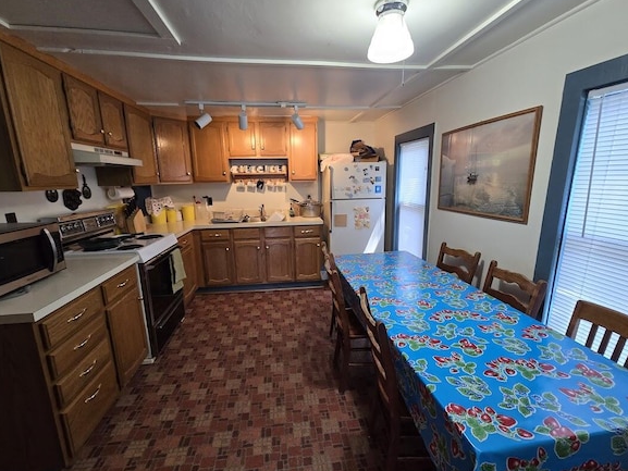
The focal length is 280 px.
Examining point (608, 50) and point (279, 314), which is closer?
point (608, 50)

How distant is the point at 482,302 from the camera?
1.59m

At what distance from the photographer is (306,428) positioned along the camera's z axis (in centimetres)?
168

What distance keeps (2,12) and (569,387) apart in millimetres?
2943

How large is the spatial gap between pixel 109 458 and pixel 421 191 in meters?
3.37

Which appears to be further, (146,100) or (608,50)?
(146,100)

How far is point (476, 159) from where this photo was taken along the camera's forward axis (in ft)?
7.25

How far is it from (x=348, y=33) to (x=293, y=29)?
1.06 feet

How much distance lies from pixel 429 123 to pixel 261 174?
228 centimetres

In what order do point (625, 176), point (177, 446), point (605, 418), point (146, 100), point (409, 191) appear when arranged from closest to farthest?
point (605, 418)
point (625, 176)
point (177, 446)
point (146, 100)
point (409, 191)

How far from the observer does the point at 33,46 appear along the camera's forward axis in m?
1.73

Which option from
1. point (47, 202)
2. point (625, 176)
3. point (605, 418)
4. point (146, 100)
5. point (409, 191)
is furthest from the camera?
point (409, 191)

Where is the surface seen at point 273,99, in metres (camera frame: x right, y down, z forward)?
(-0.42, -1.42, 2.94)

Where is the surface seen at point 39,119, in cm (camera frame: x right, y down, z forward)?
(-167, -71, 174)

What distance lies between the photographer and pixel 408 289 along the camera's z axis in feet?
5.95

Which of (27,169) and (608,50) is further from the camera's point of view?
(27,169)

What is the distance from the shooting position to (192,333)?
2782 mm

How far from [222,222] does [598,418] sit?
3.70m

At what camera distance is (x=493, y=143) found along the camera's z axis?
204cm

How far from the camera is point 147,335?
230 centimetres

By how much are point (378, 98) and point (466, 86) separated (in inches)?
37.1

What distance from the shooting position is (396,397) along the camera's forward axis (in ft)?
3.81

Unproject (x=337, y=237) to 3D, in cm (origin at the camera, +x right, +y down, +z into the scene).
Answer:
(32, 3, 372)
